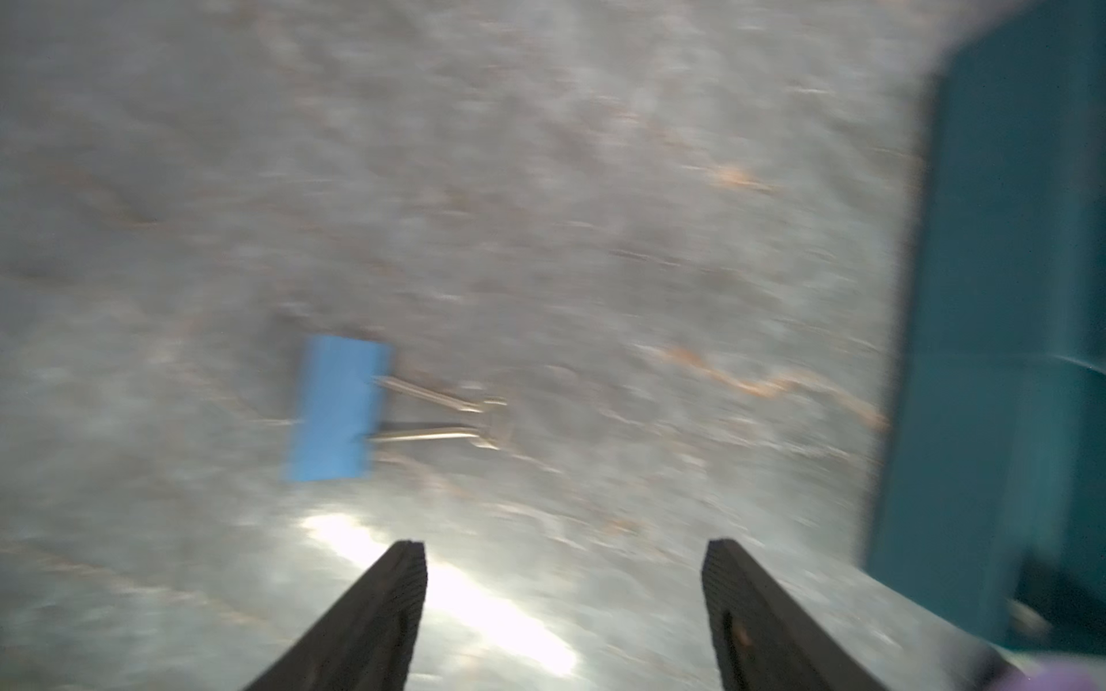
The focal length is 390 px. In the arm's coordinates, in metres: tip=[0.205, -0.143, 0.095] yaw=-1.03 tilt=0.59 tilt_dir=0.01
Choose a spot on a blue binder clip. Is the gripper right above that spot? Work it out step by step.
Blue binder clip: at (337, 409)
Going straight down, the gripper lands at: (497, 464)
Error right in the picture: about -0.063 m
Error up in the picture: about 0.027 m
Picture right, in the arm's axes = (cos(yaw), sin(yaw)) = (cos(-1.03), sin(-1.03)) = (0.515, -0.857)
Picture up, in the arm's axes = (-sin(yaw), cos(yaw)) = (0.857, 0.515)
Move = error right * picture right + error up * picture up = -0.063 * (0.515, -0.857) + 0.027 * (0.857, 0.515) = (-0.009, 0.068) m
Target = tip + move = (0.205, -0.143) + (-0.009, 0.068) = (0.196, -0.075) m
Length of the move = sqrt((-0.009)^2 + 0.068^2) = 0.069 m
Lined up (within 0.02 m)? 0.069 >= 0.02, so no
